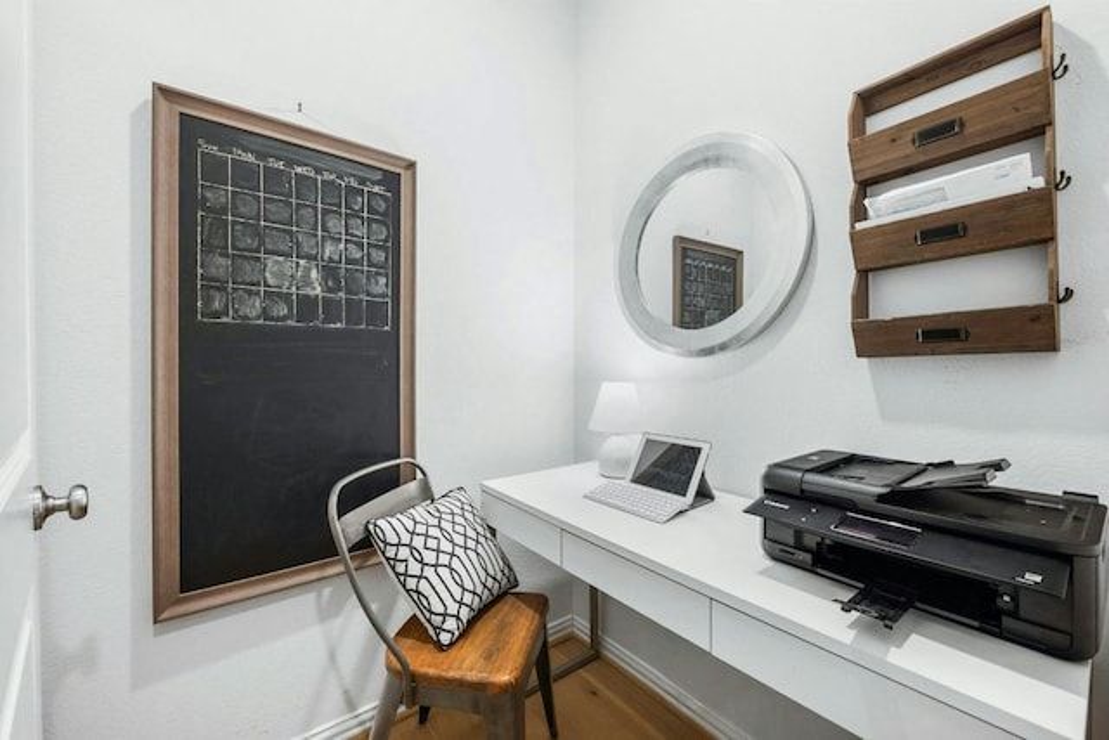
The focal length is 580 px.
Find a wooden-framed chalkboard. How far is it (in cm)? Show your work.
Location: (267, 340)
Endpoints: (252, 595), (283, 122)
Size in pixels = √((283 − 252)² + (595 − 122)²) = 474 px
Physical size ≈ 107.5 cm
Distance = focal length × physical size ÷ size in pixels = 580 × 107.5 ÷ 474 = 131.5 cm
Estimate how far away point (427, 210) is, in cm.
159.4
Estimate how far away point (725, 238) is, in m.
1.49
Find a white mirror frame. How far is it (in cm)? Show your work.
Location: (780, 252)
Endpoints: (667, 350), (773, 144)
Size in pixels = √((773 − 667)² + (350 − 144)²) = 232 px
Physical size ≈ 55.9 cm
Distance = focal length × physical size ÷ size in pixels = 580 × 55.9 ÷ 232 = 139.8 cm
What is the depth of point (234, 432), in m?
1.29
